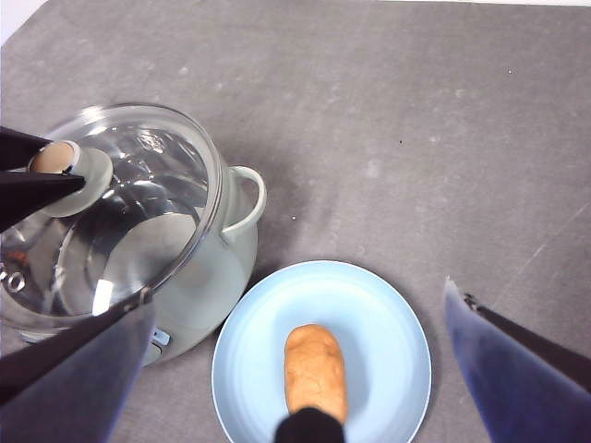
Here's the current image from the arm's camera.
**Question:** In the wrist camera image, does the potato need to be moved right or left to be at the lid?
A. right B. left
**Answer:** B

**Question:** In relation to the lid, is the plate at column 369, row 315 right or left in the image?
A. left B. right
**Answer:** B

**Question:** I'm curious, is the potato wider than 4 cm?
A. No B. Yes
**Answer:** B

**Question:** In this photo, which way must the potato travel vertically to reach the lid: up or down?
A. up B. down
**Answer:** A

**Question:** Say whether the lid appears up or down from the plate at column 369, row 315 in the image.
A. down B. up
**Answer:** B

